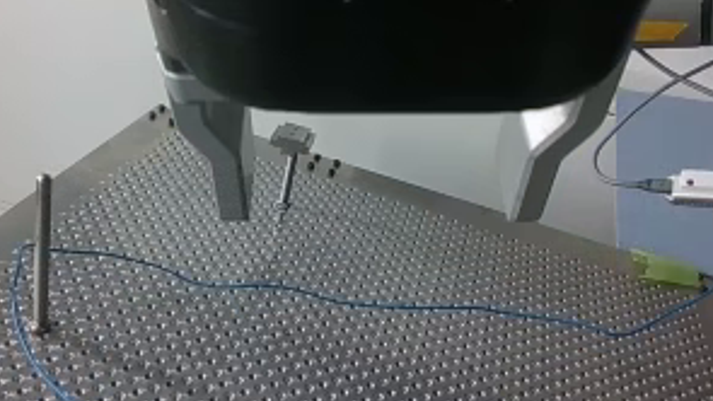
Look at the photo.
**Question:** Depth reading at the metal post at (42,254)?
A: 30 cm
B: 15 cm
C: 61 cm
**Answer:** C

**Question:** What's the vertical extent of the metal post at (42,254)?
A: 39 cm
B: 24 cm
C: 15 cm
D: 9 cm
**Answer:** C

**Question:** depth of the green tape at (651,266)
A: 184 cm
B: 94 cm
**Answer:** B

